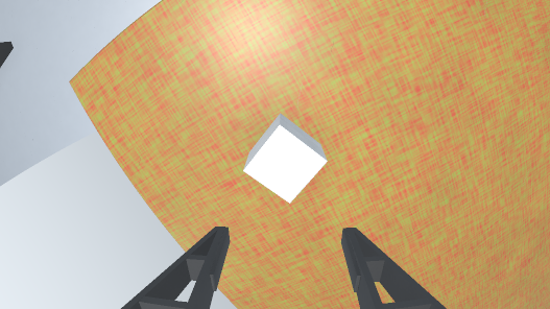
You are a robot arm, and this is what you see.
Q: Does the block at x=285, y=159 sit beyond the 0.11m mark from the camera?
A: yep
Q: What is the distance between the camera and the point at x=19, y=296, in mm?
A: 320mm
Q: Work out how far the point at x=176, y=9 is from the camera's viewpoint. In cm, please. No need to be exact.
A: 22cm
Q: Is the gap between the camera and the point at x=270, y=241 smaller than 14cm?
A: nope
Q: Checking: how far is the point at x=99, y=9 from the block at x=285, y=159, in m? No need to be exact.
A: 1.32m
